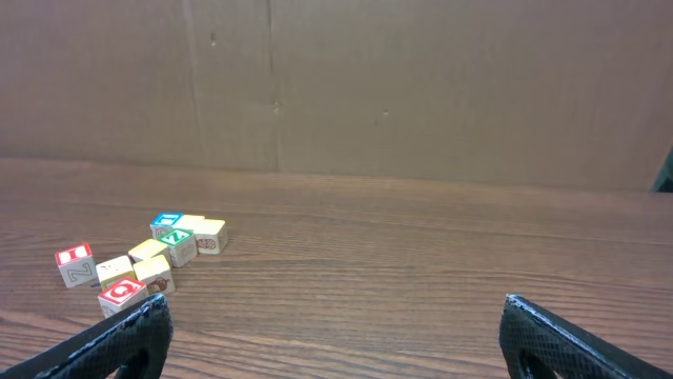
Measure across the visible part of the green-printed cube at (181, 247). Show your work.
Actual size ≈ 4.1 cm
Edge pixels: (172, 230), (189, 260)
Size in the image = √((189 − 172)² + (260 − 230)²) = 34 px
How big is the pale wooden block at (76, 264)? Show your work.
Actual size ≈ 3.9 cm
Edge pixels: (71, 249), (83, 282)
Size in the image = √((83 − 71)² + (282 − 249)²) = 35 px
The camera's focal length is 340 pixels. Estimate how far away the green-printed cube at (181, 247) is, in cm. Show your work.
Distance = focal length × actual size / size in the image = 340 × 4.1 / 34 = 41.0 cm
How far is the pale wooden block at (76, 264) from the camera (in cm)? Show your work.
Distance = focal length × actual size / size in the image = 340 × 3.9 / 35 = 37.9 cm
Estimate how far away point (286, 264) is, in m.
0.404
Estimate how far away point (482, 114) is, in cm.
56.9
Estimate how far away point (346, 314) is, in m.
0.335
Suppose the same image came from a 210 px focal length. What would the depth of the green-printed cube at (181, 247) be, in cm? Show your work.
Distance = focal length × actual size / size in the image = 210 × 4.1 / 34 = 25.3 cm
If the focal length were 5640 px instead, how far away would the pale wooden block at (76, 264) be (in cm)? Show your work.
Distance = focal length × actual size / size in the image = 5640 × 3.9 / 35 = 628.5 cm
